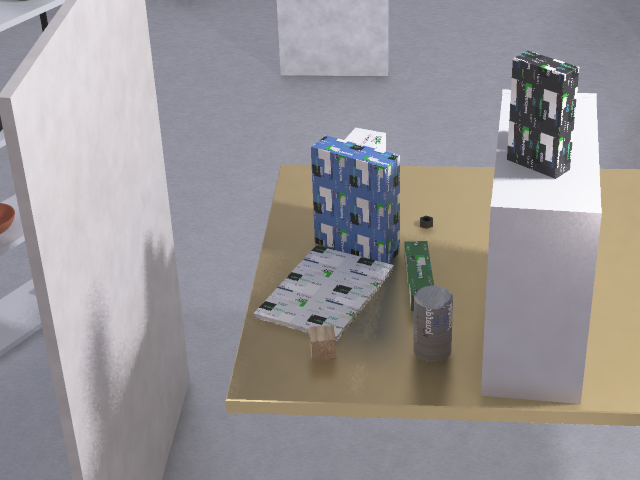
The depth at the box at (417, 267) is 2.26 m.
The depth of the book at (324, 291) is 2.24 m.
The estimated distance from the box at (417, 267) to the book at (324, 291) is 0.18 m.
